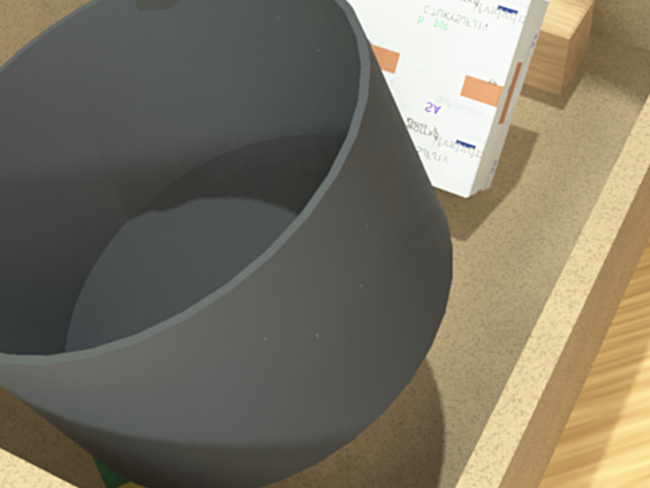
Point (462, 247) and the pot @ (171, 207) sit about 5.4 in from each other.
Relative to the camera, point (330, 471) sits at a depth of 17.5 in.
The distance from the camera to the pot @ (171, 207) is 18.5 in.
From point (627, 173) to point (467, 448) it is 5.3 in.
